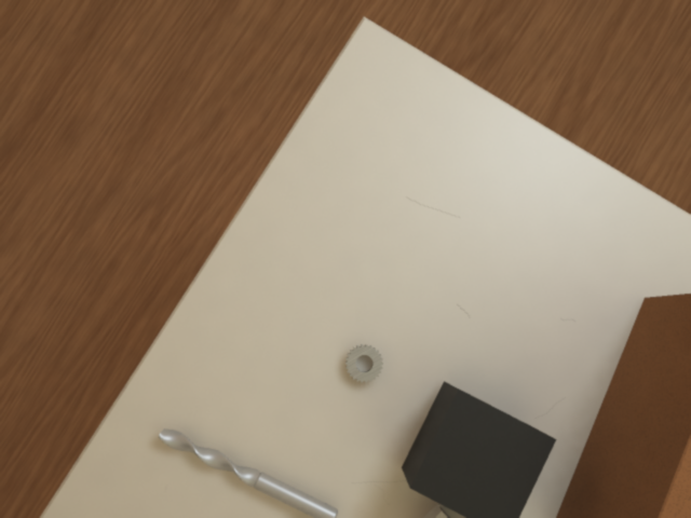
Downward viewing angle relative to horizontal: 85°
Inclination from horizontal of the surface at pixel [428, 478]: 0°
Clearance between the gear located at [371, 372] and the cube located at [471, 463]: 39 millimetres
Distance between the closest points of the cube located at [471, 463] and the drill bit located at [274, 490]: 47 millimetres
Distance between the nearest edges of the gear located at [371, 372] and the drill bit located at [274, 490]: 77 millimetres
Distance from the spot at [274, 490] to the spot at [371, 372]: 94 millimetres
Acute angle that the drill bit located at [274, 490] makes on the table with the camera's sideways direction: 25°
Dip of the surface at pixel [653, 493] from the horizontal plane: 90°
